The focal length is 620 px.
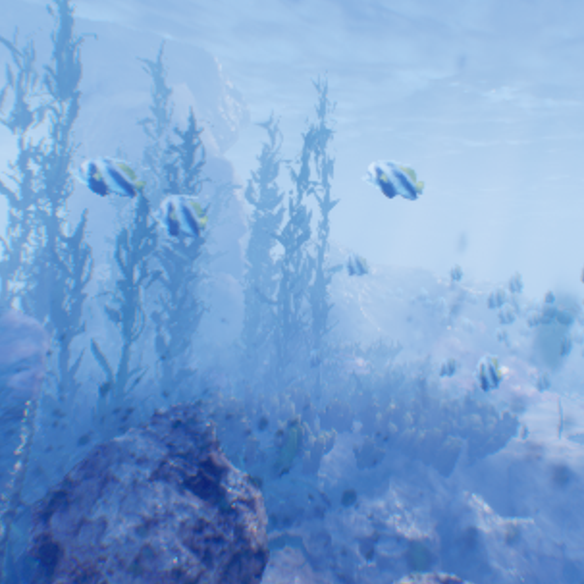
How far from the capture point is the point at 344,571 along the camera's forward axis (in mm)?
8127

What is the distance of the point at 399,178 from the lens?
22.6 feet

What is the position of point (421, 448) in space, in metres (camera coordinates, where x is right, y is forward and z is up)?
(2.24, 10.87, -2.56)

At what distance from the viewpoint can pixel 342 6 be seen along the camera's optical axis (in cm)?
2003

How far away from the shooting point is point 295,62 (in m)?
26.1

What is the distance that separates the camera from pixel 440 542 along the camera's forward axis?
9706 mm

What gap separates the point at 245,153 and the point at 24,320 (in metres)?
41.2

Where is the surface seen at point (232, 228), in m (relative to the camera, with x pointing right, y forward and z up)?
(-2.09, 22.30, 2.43)

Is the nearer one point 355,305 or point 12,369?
point 12,369

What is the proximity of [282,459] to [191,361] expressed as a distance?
19.9ft

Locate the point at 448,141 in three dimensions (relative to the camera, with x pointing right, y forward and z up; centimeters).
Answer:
(1010, 3809, 980)

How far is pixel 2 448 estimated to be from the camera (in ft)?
20.4

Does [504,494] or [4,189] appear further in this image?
[4,189]

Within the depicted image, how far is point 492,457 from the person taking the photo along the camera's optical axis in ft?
38.5

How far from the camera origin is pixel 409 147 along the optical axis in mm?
40711

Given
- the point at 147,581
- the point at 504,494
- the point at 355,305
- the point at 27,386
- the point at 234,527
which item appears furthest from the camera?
the point at 355,305

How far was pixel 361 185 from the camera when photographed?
59.4 metres

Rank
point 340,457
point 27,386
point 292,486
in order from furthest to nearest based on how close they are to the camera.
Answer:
point 340,457 > point 292,486 > point 27,386

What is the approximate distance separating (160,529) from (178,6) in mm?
21287

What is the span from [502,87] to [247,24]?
1226cm

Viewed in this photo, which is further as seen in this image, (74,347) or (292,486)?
(74,347)

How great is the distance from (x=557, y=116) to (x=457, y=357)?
15.0 metres

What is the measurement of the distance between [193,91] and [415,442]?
65.1 feet
